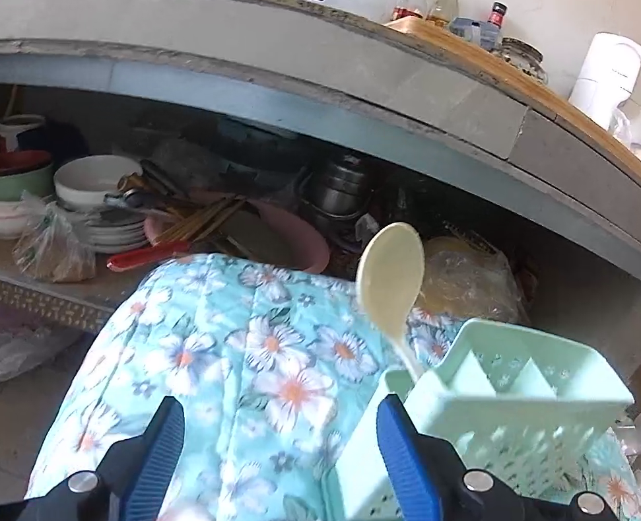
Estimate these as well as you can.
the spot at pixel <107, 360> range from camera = 11 inches
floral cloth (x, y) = <267, 360>
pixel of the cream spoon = <391, 274>
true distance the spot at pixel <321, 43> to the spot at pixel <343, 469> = 12 inches
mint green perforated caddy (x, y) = <497, 419>
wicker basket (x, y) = no wicker basket in this image
